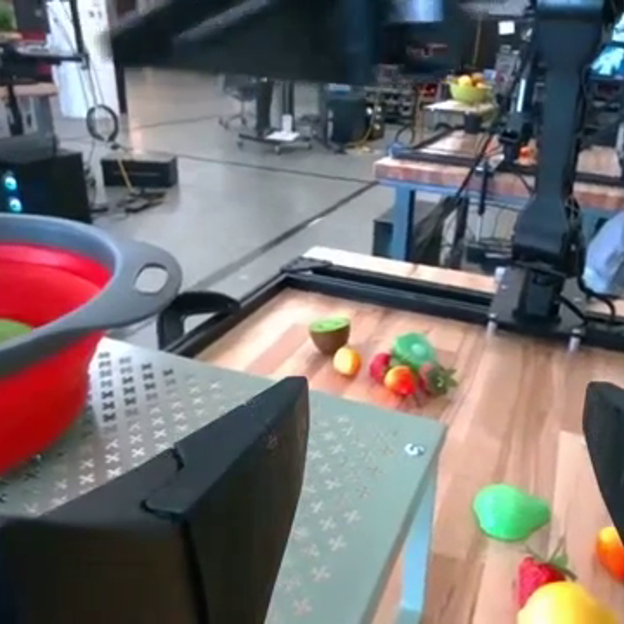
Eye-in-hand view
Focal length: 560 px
Checking: how far is the yellow lemon @ [574, 600] from my camera right now (mm)? Roughly is fine. Leave out the unit.
341
Where's the yellow lemon @ [574, 600] relative to the claw, left or right?
right
What vertical offset, in the gripper frame, lies between the yellow lemon @ [574, 600] and the gripper's approach axis (mm)? Roughly is fine. Leave out the unit. Count down as positive.
225
